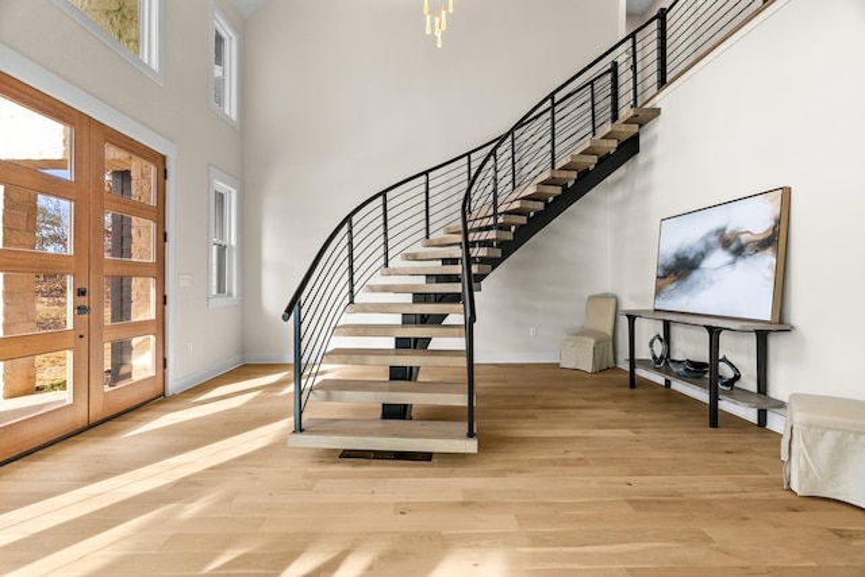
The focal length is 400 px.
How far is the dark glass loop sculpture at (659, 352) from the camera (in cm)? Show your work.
Endpoints: (656, 334), (661, 367)
True size ≈ 33.4 cm
Apparent size = sqrt((661 - 656)^2 + (367 - 334)^2) = 33 px
Depth = focal length * true size / apparent size = 400 * 33.4 / 33 = 404.8 cm
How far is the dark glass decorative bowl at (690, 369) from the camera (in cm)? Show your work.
Endpoints: (667, 363), (708, 369)
True size ≈ 37.8 cm
Apparent size = sqrt((708 - 667)^2 + (369 - 363)^2) = 41 px
Depth = focal length * true size / apparent size = 400 * 37.8 / 41 = 368.8 cm
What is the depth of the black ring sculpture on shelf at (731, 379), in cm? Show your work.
Endpoints: (724, 355), (724, 389)
True size ≈ 30.0 cm
Apparent size = 389 - 355 = 34 px
Depth = focal length * true size / apparent size = 400 * 30.0 / 34 = 352.9 cm
